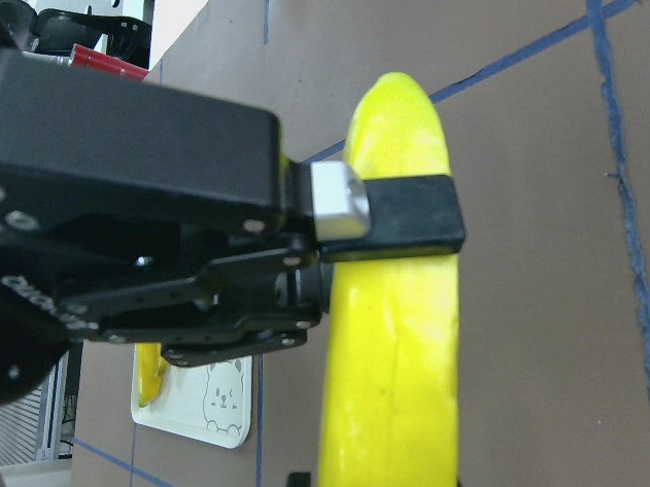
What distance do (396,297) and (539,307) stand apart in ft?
0.761

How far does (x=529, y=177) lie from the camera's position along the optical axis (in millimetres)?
331

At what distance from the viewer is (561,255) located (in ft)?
1.008

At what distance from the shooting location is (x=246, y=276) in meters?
0.120

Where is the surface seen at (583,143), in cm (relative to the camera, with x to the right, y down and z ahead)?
(16.7, -6.4, 30.6)

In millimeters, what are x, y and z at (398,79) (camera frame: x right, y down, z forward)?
(24, -53, 153)

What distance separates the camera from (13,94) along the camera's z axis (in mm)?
90

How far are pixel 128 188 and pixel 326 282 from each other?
0.249ft

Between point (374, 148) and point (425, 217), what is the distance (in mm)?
29

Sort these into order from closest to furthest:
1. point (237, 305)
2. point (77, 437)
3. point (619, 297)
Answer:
point (237, 305) < point (619, 297) < point (77, 437)

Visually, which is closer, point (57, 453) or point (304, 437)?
point (304, 437)

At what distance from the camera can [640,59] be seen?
0.286 meters

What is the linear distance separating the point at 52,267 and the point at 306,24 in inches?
21.47

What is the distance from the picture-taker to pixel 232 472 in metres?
0.568

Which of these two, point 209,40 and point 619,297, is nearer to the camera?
point 619,297

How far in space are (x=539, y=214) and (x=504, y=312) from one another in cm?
7.1

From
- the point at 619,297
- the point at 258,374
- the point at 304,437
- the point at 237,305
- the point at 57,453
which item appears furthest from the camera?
the point at 57,453

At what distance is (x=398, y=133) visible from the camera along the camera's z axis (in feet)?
0.454

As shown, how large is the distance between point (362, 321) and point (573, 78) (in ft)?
0.932

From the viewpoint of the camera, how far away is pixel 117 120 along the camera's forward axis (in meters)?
0.091

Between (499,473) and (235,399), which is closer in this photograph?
(499,473)

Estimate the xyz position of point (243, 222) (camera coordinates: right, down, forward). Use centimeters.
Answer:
(-1.7, -0.4, 10.0)

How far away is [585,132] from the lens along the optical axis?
30.6 centimetres
